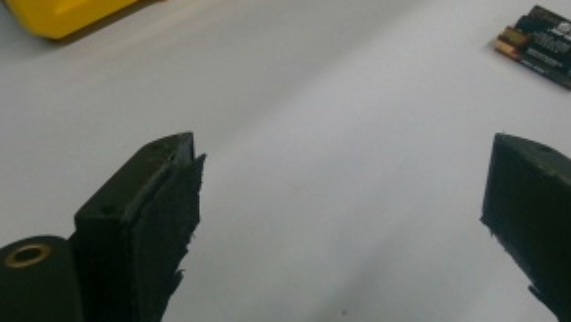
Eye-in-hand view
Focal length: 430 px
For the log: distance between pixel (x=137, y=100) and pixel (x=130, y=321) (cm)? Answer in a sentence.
The direct distance between pixel (x=137, y=100) and pixel (x=130, y=321) works out to 17.3 centimetres.

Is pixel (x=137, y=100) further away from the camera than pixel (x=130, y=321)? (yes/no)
yes

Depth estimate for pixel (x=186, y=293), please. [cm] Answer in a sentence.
Pixel (x=186, y=293) appears at a camera distance of 17.1 centimetres.

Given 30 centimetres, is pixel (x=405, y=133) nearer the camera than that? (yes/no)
yes

